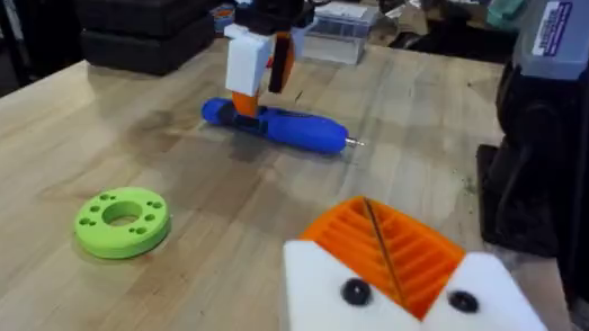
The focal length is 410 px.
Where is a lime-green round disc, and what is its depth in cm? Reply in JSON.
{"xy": [122, 218], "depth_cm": 42.0}
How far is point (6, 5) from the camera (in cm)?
212.2
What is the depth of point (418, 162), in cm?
53.5
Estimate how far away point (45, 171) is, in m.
0.487
